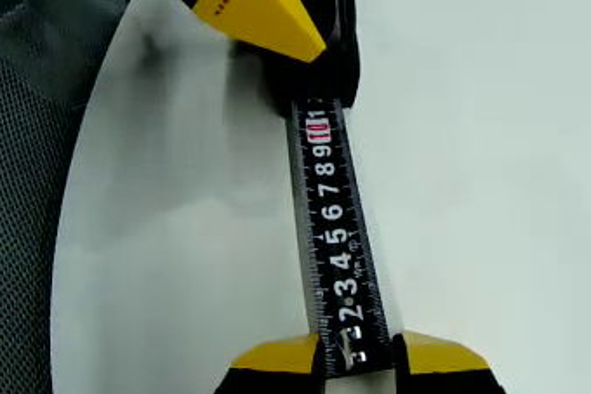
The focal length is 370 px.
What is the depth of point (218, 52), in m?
0.21
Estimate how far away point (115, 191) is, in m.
0.16
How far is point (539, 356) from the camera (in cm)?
11.9
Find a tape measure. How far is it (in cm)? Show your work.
Position in the image: (341, 278)
Endpoints: (302, 244), (365, 230)
Size in pixels = sqrt((365 - 302)**2 + (244 - 230)**2) = 65 px
Physical size ~ 2.3 cm
Distance from the camera = focal length * physical size / size in pixels = 370 * 2.3 / 65 = 13.1 cm
